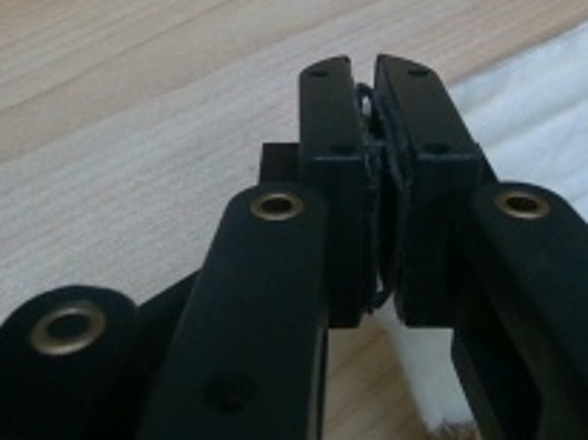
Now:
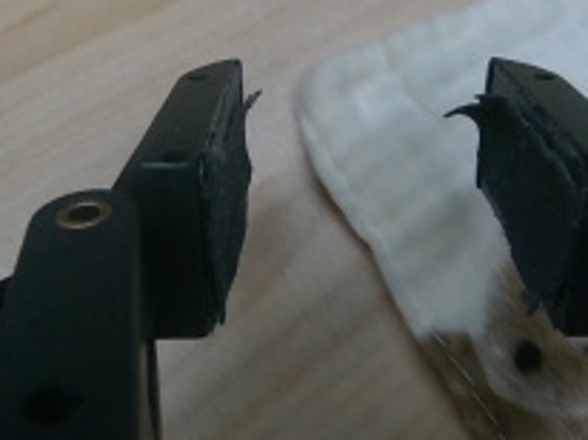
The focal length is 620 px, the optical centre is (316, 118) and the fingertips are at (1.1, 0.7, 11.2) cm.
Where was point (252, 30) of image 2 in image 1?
[270, 112]
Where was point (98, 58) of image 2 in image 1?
[127, 130]
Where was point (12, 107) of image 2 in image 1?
[46, 172]
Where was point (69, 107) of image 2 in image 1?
[101, 175]
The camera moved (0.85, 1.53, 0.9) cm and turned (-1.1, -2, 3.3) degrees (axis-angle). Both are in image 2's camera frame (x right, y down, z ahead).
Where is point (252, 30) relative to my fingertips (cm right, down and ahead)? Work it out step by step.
In image 1: (270, 112)
Lens distortion: small
Corrected for the turn = (270, 112) rotated by (1.1, 2, -3.3) degrees = (291, 102)
Shift in y = 102 - 30 = 72 px
Pixels from centre = 102 - 118 = -16 px
Depth = (focal length × move down - pixels from centre × move ahead) / shift = (620 × 1.53 - (-16) × 0.9) / 72 = (948.6 - (-14.4)) / 72 = 963 / 72 = 13.4 cm
Right of the camera = (x - centre x) × depth / focal length = (252 - 316) × 13.4 / 620 = -1.4 cm
Down from the camera = (y - centre y) × depth / focal length = (30 - 118) × 13.4 / 620 = -1.9 cm
Offset = (right, down, depth) - fingertips = (-1.4, -1.9, 13.4) - (1.1, 0.7, 11.2) = (-2.5, -2.6, 2.2) cm
Between the fingers? no
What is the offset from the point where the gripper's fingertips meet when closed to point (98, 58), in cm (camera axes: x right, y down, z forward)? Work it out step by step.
In image 1: (127, 130)
Lens distortion: small
Corrected for the turn = (127, 130) rotated by (1.1, 2, -3.3) degrees = (151, 128)
Shift in y = 128 - 58 = 70 px
Pixels from centre = 128 - 118 = 10 px
Depth = (focal length × move down - pixels from centre × move ahead) / shift = (620 × 1.53 - 10 × 0.9) / 70 = (948.6 - 9) / 70 = 939.6 / 70 = 13.4 cm
Right of the camera = (x - centre x) × depth / focal length = (98 - 316) × 13.4 / 620 = -4.7 cm
Down from the camera = (y - centre y) × depth / focal length = (58 - 118) × 13.4 / 620 = -1.3 cm
Offset = (right, down, depth) - fingertips = (-4.7, -1.3, 13.4) - (1.1, 0.7, 11.2) = (-5.8, -2.0, 2.2) cm
Between the fingers? no
